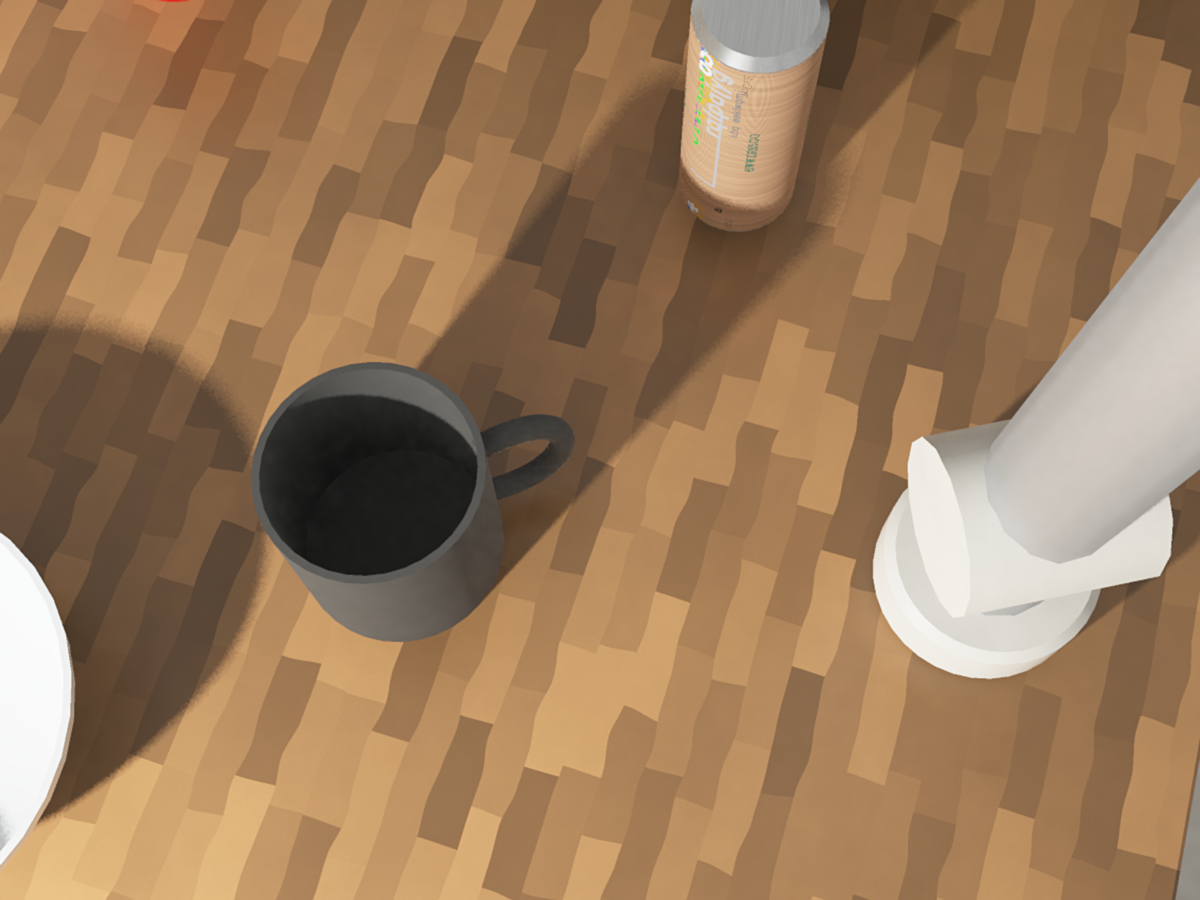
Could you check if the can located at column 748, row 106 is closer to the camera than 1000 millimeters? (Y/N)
Y
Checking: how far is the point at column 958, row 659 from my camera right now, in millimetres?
602 millimeters
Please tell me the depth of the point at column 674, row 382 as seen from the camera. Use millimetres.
672 millimeters
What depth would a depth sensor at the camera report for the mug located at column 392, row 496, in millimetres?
651 millimeters
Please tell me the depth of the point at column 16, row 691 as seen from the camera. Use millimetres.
621 millimeters
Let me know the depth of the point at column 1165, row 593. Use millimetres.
637 millimeters
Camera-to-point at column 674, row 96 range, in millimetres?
722 millimeters
